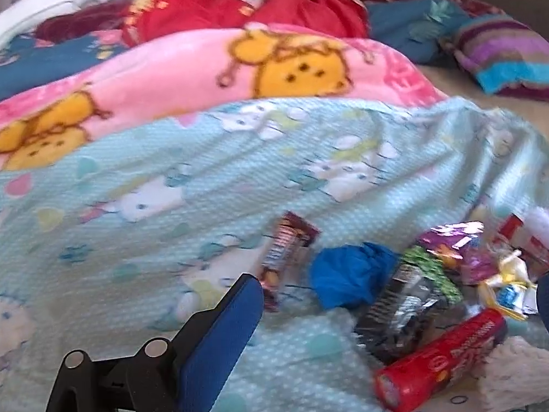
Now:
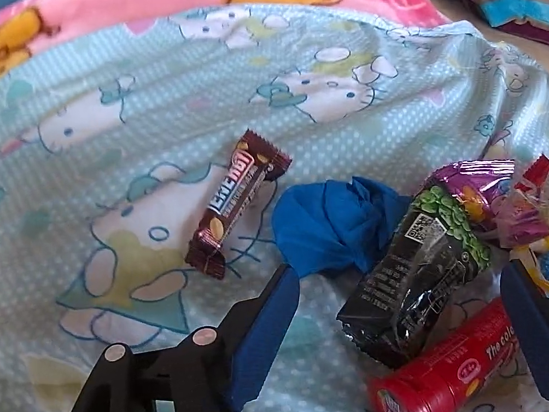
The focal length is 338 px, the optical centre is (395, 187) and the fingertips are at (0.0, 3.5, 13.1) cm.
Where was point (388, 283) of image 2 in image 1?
[383, 307]
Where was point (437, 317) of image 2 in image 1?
[422, 334]
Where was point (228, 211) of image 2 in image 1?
[280, 267]
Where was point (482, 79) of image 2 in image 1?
[471, 150]
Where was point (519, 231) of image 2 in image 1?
[480, 273]
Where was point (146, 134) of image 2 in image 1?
[207, 212]
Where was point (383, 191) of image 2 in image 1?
[382, 251]
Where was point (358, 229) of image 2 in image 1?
[366, 276]
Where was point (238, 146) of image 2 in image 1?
[281, 223]
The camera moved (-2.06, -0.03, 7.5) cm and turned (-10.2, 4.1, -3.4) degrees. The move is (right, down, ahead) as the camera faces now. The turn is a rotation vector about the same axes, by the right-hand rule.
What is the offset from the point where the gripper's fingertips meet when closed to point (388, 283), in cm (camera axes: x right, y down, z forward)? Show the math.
In image 1: (383, 307)
Lens distortion: too large to triangulate
Depth by eye ~ 12.2 cm
Right of the camera = (x - centre x) * depth / focal length = (388 - 395) * 12.2 / 338 = -0.3 cm
Down from the camera = (y - centre y) * depth / focal length = (283 - 187) * 12.2 / 338 = 3.5 cm
From the fingertips = (right, down, depth) - fingertips = (-0.3, 3.5, 12.2) - (0.0, 3.5, 13.1) = (-0.3, 0.0, -0.9) cm
Is that point where the fingertips would close? yes
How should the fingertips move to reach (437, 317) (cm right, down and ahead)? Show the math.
In image 1: (422, 334)
Lens distortion: too large to triangulate
Depth by eye ~ 13.8 cm
Right of the camera ~ 1.8 cm
Down from the camera ~ 5.7 cm
From the fingertips = (right, down, depth) - fingertips = (1.8, 5.7, 13.8) - (0.0, 3.5, 13.1) = (1.8, 2.2, 0.7) cm
Is that point where the fingertips would close? no
